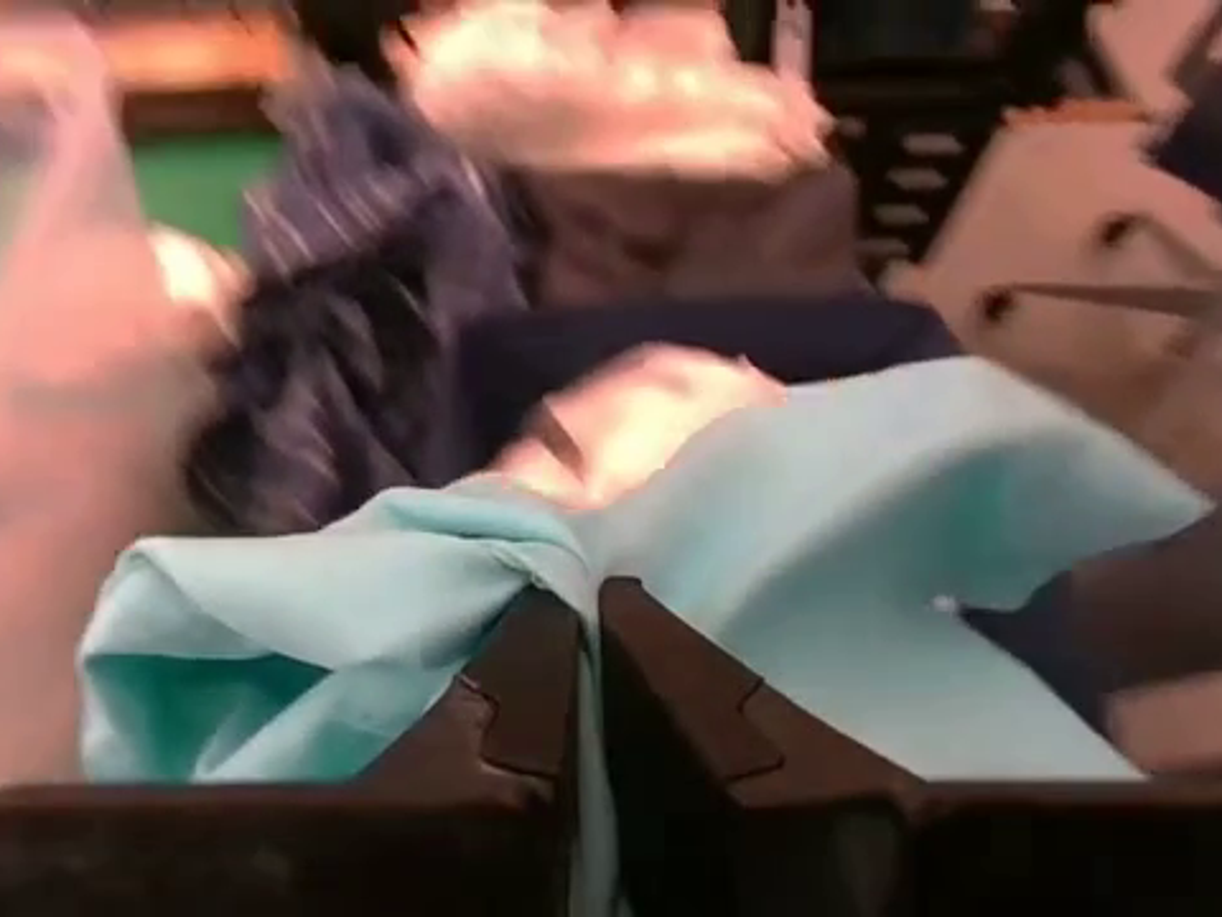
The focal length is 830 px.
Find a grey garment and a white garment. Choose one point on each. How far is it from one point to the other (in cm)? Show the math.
Grey garment: pixel (645, 233), depth ≈ 59.3 cm
White garment: pixel (579, 87), depth ≈ 62.6 cm
Offset in the image plane ≈ 12.8 cm
Depth offset = 62.6 − 59.3 = 3.3 cm
Straight-line distance = √(offset in the image plane² + depth offset²) = √(12.8² + 3.3²) = 13.2 cm
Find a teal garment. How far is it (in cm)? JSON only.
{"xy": [894, 492], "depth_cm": 13.8}
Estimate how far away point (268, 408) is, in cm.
47.5
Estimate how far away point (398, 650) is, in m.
0.10
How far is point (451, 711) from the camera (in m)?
0.07
